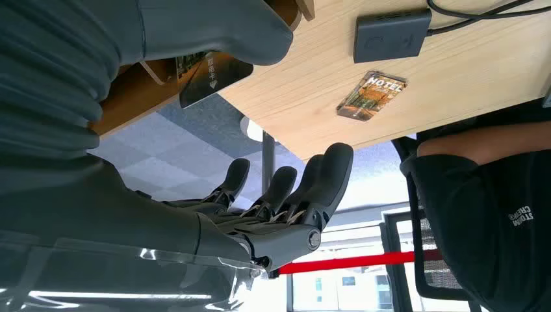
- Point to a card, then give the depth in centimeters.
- (371, 96), 30.6 cm
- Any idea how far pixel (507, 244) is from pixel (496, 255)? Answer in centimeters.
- 2.0 cm
